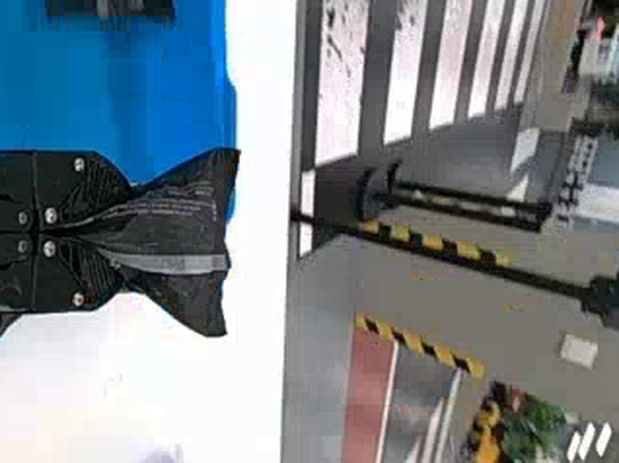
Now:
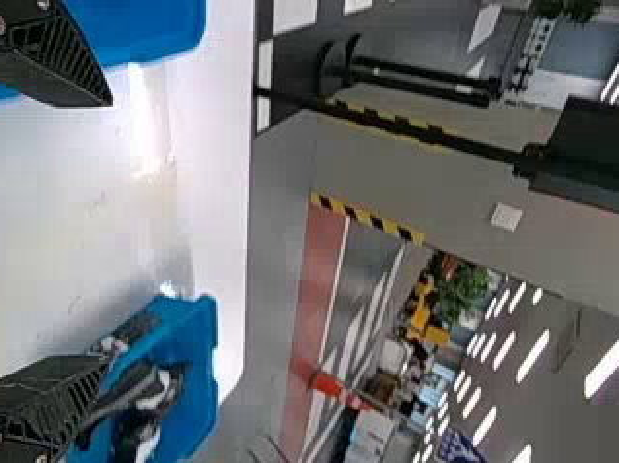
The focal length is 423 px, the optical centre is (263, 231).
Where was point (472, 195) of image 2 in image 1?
[534, 324]
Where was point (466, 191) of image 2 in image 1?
[527, 319]
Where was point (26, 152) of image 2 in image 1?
[41, 340]
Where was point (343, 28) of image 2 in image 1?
[384, 156]
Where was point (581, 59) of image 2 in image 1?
out of view
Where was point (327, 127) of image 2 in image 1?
[371, 249]
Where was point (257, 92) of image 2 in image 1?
[300, 218]
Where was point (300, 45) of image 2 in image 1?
[342, 174]
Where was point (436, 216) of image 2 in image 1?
[496, 346]
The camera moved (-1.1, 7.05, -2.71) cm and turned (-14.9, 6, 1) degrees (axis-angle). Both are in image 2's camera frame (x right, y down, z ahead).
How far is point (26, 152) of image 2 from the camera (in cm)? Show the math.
Match in image 1: (41, 340)
Lens distortion: small
With the camera's turn undone = (41, 340) rotated by (14.9, -6, -1) degrees = (-9, 235)
Parallax in y = 235 − 152 = 83 px
Pixels from centre = 235 − 231 = 4 px
Depth = (focal length × move down − pixels from centre × move ahead) ÷ parallax = (423 × 7.05 − 4 × (-2.71)) ÷ 83 = (2982.15 − (-10.84)) ÷ 83 = 2992.99 ÷ 83 = 36.1 cm
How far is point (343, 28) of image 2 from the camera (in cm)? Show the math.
Match in image 1: (384, 156)
Lens distortion: small
With the camera's turn undone = (384, 156) rotated by (14.9, -6, -1) degrees = (343, 36)
Parallax in y = 36 − 28 = 8 px, too small to triangulate
Depth by eye ≈ 244.3 cm
